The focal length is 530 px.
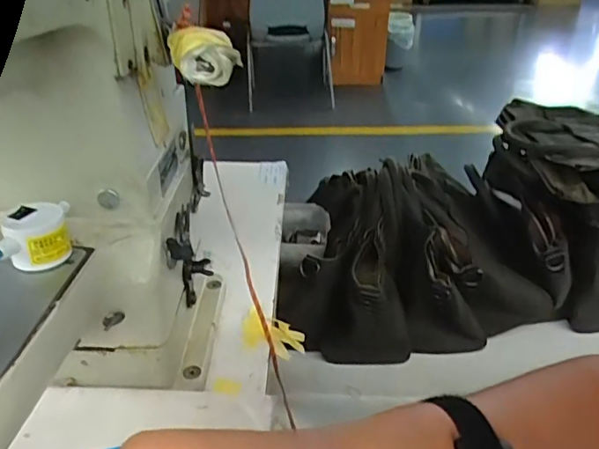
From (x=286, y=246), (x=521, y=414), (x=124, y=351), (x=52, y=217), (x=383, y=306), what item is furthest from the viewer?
(x=286, y=246)

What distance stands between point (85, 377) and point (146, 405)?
61mm

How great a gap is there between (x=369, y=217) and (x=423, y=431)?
49.3cm

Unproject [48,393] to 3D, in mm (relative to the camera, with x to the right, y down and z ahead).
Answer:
(-195, 132, 411)

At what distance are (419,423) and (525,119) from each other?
0.669m

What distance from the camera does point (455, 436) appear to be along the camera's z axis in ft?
0.867

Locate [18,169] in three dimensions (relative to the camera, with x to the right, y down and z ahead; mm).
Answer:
(-193, -38, 362)

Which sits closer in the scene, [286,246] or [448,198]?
[286,246]

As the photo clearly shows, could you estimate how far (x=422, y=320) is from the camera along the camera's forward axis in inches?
27.77

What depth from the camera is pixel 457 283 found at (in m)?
0.675

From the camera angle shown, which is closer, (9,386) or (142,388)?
(9,386)

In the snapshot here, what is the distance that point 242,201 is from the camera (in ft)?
2.284

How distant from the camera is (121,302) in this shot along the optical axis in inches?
14.86

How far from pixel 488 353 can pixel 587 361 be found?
456mm

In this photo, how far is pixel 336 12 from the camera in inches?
104.68

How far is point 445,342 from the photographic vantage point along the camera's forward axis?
0.751 meters

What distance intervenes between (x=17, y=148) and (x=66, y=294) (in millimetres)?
114

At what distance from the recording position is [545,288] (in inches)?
28.55

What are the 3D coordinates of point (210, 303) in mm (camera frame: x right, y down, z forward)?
(-91, 80, 537)

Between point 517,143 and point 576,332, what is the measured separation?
0.311 meters

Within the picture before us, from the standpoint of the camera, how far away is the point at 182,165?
0.457m

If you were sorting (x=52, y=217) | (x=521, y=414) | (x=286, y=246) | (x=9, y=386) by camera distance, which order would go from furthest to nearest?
1. (x=286, y=246)
2. (x=52, y=217)
3. (x=521, y=414)
4. (x=9, y=386)

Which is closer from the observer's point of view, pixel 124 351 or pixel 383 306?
pixel 124 351
